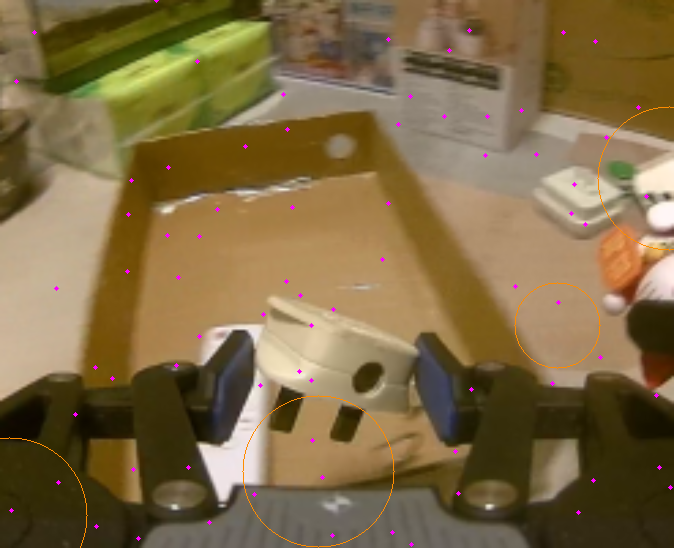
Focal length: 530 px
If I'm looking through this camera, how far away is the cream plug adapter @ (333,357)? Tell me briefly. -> Close to 13.6 centimeters.
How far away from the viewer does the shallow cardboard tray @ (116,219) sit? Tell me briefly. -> Roughly 33.7 centimeters.
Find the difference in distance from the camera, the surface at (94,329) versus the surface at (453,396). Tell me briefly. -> Estimated 15.6 centimeters.
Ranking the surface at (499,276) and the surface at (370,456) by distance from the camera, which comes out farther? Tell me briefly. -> The surface at (499,276) sits farther back.
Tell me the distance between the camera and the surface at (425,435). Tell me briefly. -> Estimated at 27.6 centimeters.
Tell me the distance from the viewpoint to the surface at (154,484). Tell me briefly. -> That's 6.6 centimeters.
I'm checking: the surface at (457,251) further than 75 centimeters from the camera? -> no
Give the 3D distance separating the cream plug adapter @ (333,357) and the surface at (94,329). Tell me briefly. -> approx 18.0 centimeters
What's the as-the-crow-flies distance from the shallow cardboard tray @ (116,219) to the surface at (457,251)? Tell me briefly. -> roughly 22.4 centimeters
